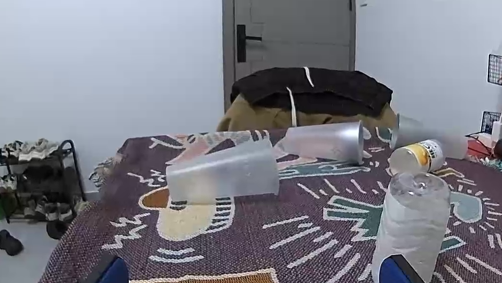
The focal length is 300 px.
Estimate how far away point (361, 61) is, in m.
1.80
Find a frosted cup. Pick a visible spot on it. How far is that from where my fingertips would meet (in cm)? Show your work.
Where the fingertips would meet: pixel (251, 246), depth ≈ 13.1 cm
Frosted cup: pixel (245, 169), depth ≈ 41.0 cm
Forward = object depth − fingertip depth = 41.0 − 13.1 = 27.9 cm
Right of the fingertips ≈ -0.9 cm
Down from the fingertips ≈ -3.3 cm
Straight-line distance = √(forward² + right² + down²) = √(27.9² + (-0.9)² + (-3.3)²) = 28.1 cm
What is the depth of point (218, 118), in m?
1.89
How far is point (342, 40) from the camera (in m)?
1.83
